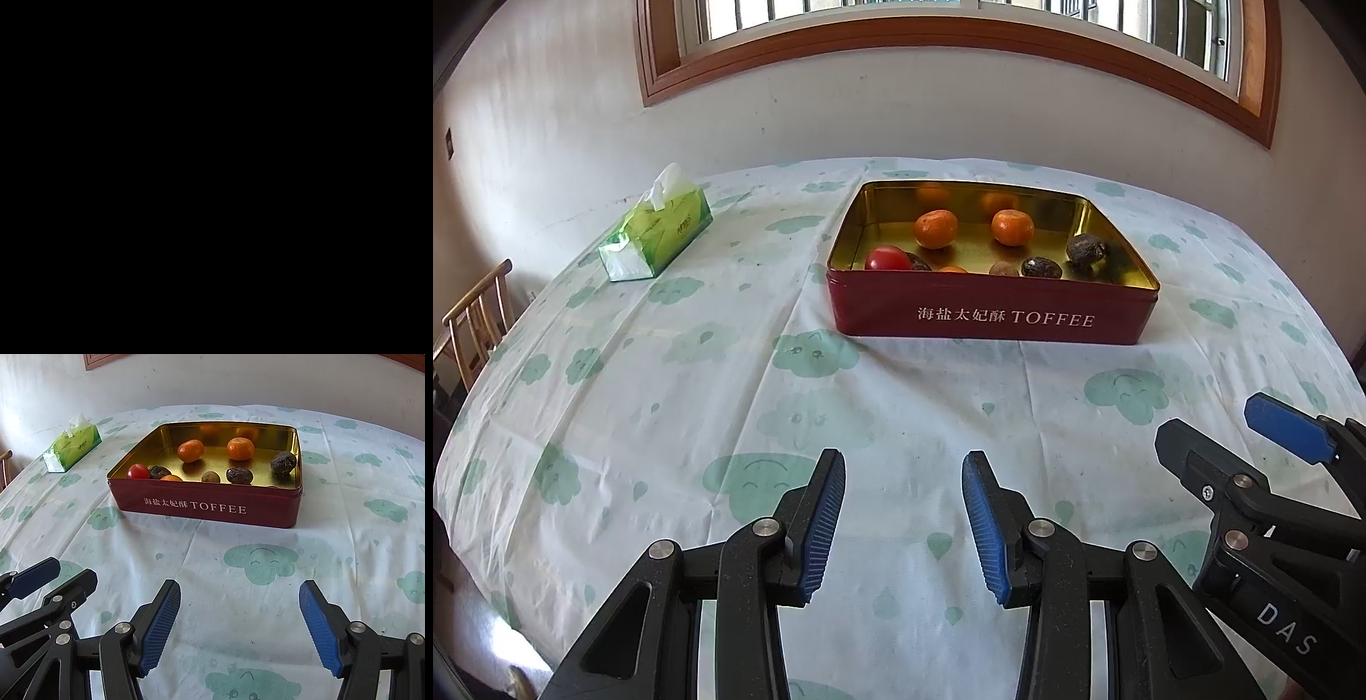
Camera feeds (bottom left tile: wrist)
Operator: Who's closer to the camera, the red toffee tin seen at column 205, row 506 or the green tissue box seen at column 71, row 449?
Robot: the red toffee tin
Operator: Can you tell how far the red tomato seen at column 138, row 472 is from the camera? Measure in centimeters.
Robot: around 26.3 centimeters
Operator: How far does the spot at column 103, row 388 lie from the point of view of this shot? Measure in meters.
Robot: around 0.749 meters
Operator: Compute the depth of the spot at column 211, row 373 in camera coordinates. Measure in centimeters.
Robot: around 60.4 centimeters
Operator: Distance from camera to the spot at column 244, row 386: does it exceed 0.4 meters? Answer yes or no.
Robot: yes
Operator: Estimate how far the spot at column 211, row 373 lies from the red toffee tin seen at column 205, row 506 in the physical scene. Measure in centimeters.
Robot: around 60.9 centimeters
